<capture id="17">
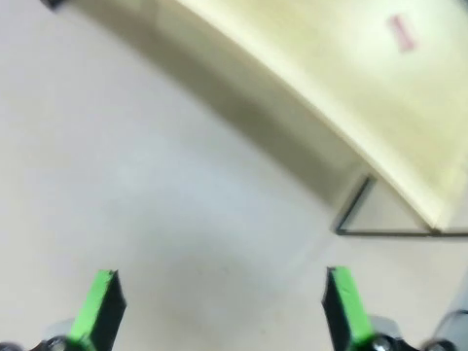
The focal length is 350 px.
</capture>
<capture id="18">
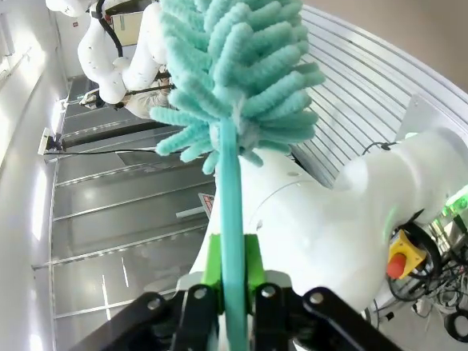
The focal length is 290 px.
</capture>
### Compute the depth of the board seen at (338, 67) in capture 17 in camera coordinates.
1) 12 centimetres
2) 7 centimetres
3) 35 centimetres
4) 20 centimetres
4)

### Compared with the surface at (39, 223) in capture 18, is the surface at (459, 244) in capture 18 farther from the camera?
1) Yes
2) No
2)

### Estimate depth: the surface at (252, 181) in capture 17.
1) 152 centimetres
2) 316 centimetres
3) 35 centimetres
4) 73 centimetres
3)

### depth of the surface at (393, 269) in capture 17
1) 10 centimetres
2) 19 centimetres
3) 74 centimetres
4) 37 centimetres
4)

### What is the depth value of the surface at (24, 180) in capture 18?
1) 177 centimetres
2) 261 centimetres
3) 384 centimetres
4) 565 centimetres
2)

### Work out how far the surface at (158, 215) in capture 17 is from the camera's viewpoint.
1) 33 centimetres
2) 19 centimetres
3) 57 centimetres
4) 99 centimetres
1)

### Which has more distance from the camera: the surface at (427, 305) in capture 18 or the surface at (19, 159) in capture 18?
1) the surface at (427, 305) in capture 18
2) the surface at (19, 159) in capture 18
2)

